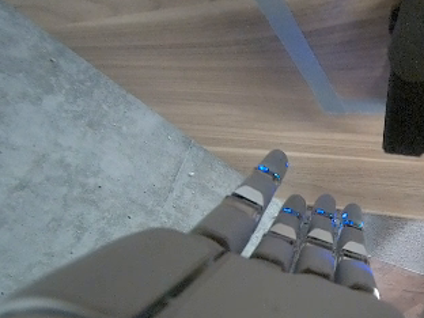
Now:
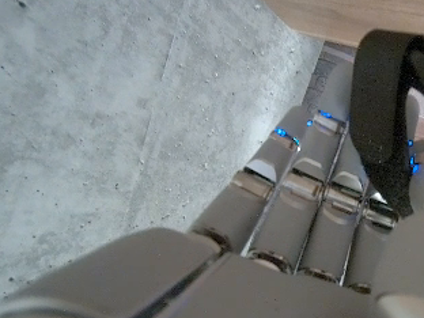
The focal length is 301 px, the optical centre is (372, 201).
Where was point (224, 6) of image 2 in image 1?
[210, 190]
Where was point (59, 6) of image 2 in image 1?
[30, 225]
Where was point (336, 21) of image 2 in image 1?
[317, 191]
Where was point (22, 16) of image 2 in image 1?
out of view
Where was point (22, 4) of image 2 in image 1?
out of view
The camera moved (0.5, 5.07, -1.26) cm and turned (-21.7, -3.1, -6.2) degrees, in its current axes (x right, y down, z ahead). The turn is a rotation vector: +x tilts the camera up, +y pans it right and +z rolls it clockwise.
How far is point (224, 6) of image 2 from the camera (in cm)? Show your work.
In image 1: (210, 190)
Lens distortion: small, but non-square pixels can throw off triangulation
Depth by eye ≈ 41.0 cm
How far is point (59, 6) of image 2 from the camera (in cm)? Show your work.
In image 1: (30, 225)
Lens distortion: small, but non-square pixels can throw off triangulation
Depth by eye ≈ 27.1 cm
